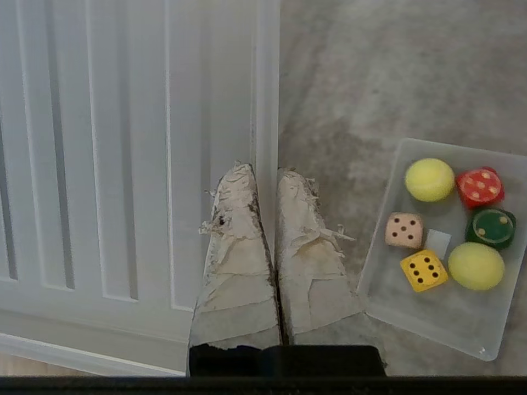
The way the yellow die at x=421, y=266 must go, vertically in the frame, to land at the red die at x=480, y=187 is up.
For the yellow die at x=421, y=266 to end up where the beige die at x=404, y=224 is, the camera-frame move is 1.6 cm to the left, 6.2 cm up and 2.0 cm forward.
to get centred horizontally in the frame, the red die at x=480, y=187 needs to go left.
